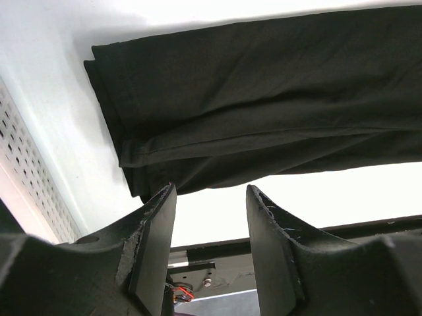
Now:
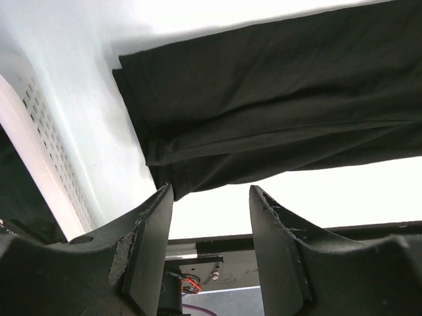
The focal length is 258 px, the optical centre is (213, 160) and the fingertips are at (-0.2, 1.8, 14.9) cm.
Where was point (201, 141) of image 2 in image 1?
[180, 142]
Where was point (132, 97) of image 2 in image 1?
[105, 92]
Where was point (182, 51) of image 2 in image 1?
[163, 45]
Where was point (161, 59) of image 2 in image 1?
[138, 52]
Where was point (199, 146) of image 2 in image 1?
[179, 148]
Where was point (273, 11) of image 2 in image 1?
[257, 10]
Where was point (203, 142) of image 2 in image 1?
[182, 143]
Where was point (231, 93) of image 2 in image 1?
[213, 93]
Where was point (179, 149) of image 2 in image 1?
[156, 150]
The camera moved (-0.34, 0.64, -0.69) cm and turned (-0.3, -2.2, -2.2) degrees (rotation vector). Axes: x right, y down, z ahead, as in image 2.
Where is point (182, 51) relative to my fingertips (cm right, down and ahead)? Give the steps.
Same point in image 1: (163, 45)
Lens distortion: small
With the camera's turn undone = (163, 45) rotated by (0.3, 2.2, 2.2) degrees = (178, 42)
Shift in y = 42 - 51 = -9 px, too small to triangulate
Estimated depth ≈ 20.5 cm
Right of the camera = (x - centre x) × depth / focal length = (182 - 213) × 20.5 / 258 = -2.5 cm
Down from the camera = (y - centre y) × depth / focal length = (51 - 160) × 20.5 / 258 = -8.7 cm
Offset = (right, down, depth) - fingertips = (-2.5, -8.7, 20.5) - (-0.2, 1.8, 14.9) = (-2.3, -10.5, 5.6) cm
If I closed now, would that point be between the fingertips? no
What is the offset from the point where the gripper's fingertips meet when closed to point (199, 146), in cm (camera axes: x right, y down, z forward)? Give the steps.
Same point in image 1: (179, 148)
Lens distortion: small
With the camera's turn undone = (179, 148) rotated by (0.3, 2.2, 2.2) degrees = (190, 146)
Shift in x = 190 - 199 = -9 px, too small to triangulate
Estimated depth ≈ 25.5 cm
Right of the camera = (x - centre x) × depth / focal length = (199 - 213) × 25.5 / 258 = -1.4 cm
Down from the camera = (y - centre y) × depth / focal length = (146 - 160) × 25.5 / 258 = -1.4 cm
Offset = (right, down, depth) - fingertips = (-1.4, -1.4, 25.5) - (-0.2, 1.8, 14.9) = (-1.2, -3.2, 10.6) cm
If I closed now, would that point be between the fingertips? no
